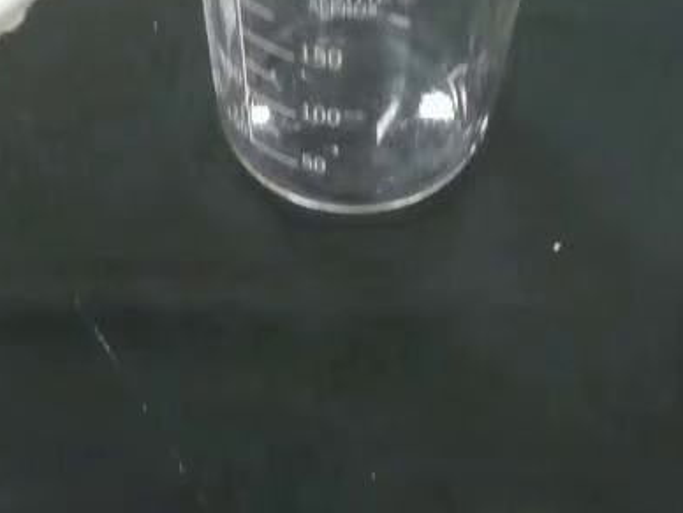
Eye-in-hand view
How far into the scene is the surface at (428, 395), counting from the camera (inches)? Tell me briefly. Close to 9 inches.
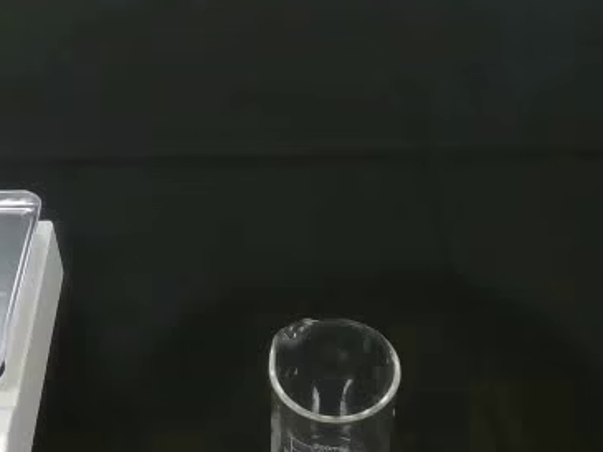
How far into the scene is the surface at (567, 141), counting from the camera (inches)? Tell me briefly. Close to 32 inches.
